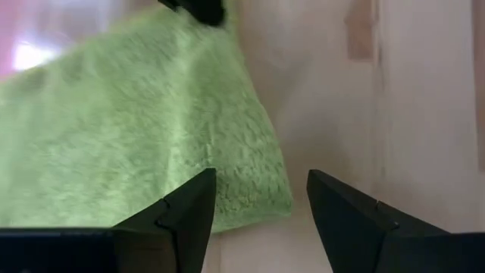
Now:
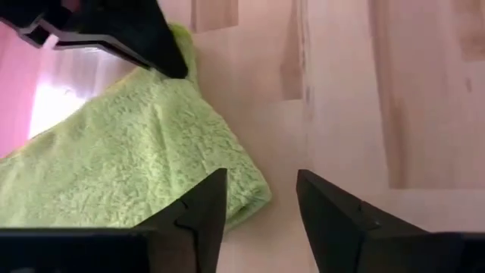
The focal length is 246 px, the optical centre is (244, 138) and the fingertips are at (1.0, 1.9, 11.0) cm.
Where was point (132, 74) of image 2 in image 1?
[153, 14]
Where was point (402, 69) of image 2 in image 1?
out of view
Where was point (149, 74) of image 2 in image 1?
[175, 17]
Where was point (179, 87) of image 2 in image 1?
[211, 40]
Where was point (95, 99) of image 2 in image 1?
[99, 37]
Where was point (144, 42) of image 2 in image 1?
out of view
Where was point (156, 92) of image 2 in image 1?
[183, 43]
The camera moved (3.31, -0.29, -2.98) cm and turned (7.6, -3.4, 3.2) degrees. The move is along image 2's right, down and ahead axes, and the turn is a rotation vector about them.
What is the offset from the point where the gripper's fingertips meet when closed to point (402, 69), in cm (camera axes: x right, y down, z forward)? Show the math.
In image 1: out of view, so can't triangulate
Estimated depth ≈ 13.8 cm
Right of the camera ≈ 9.0 cm
Down from the camera ≈ -4.0 cm
Offset = (right, down, depth) − fingertips = (9.0, -4.0, 13.8) − (1.0, 1.9, 11.0) = (8.0, -5.9, 2.8) cm
Would closing now pinch that exact spot? no
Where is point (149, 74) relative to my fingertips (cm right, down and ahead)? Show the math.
In image 1: (175, 17)
Lens distortion: small
Without the rotation = (175, 17) rotated by (-7.6, 3.4, -3.2) degrees = (188, 60)
Disparity in x = 188 − 149 = 39 px
Pixels from centre = 188 − 244 = -56 px
Depth = (focal length × move right − pixels from centre × move ahead) / disparity = (246 × 3.31 − (-56) × (-2.98)) / 39 = (814.26 − 166.88) / 39 = 647.38 / 39 = 16.6 cm
Right of the camera = (x − centre x) × depth / focal length = (149 − 244) × 16.6 / 246 = -6.4 cm
Down from the camera = (y − centre y) × depth / focal length = (74 − 138) × 16.6 / 246 = -4.3 cm
Offset = (right, down, depth) − fingertips = (-6.4, -4.3, 16.6) − (1.0, 1.9, 11.0) = (-7.4, -6.2, 5.6) cm
Would closing now pinch that exact spot? no
